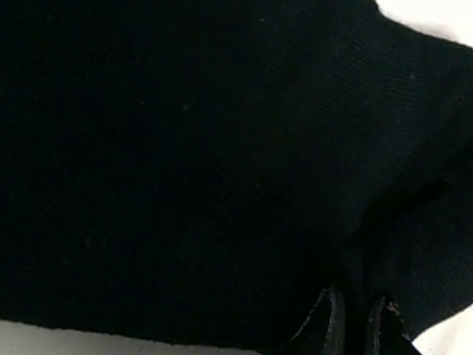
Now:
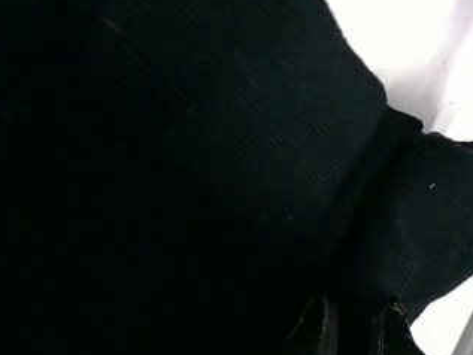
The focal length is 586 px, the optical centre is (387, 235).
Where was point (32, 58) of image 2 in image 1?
out of view
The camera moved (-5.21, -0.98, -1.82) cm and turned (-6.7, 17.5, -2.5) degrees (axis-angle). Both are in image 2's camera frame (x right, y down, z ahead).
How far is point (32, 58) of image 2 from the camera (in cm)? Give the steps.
Same point in image 1: out of view, so can't triangulate
Depth by eye ≈ 7.1 cm
